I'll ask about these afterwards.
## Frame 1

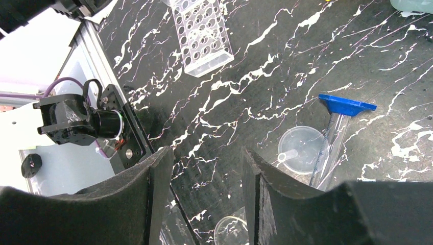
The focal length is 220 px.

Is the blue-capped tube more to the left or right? right
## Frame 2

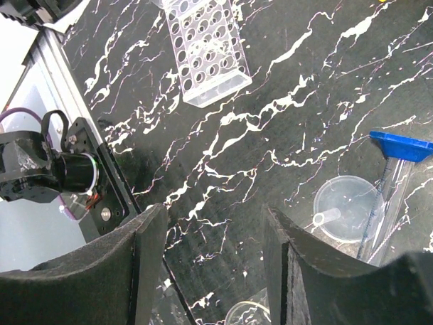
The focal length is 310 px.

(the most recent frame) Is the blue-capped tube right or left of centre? right
